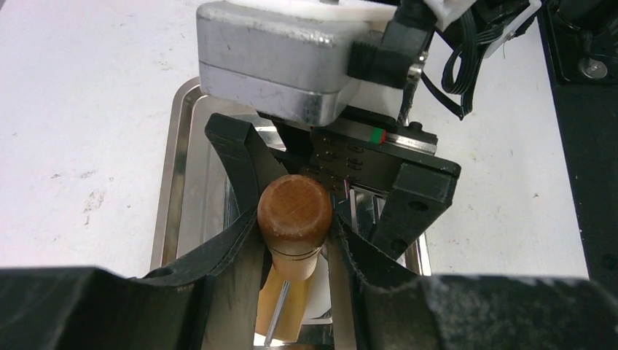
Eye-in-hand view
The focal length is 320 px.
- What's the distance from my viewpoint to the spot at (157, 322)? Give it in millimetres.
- 52 millimetres
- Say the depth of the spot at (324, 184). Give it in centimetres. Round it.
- 18 centimetres
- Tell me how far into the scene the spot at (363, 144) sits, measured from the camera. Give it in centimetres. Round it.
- 12 centimetres
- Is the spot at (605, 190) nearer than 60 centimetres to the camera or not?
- Yes
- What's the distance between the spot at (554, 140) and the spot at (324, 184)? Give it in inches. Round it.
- 12 inches
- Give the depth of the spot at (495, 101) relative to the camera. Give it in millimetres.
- 361 millimetres
